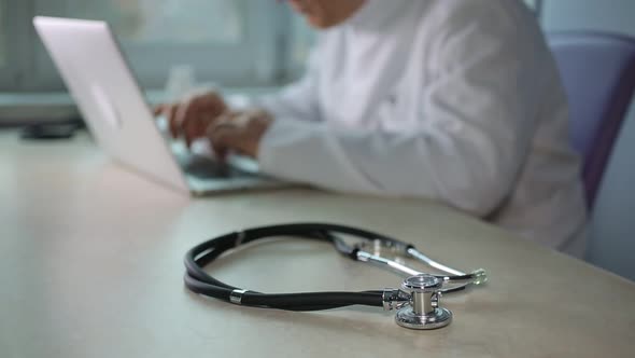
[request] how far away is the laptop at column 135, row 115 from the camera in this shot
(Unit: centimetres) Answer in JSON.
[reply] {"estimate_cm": 136.8}
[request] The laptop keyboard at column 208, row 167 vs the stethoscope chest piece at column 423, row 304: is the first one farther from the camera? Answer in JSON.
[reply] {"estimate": true}
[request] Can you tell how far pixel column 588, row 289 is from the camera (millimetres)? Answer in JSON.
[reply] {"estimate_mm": 1051}
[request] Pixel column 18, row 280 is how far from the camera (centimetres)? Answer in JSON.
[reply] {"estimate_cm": 106.8}
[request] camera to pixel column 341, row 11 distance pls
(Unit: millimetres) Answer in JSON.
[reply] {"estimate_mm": 1610}
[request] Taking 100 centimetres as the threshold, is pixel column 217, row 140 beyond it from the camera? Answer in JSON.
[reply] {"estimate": true}
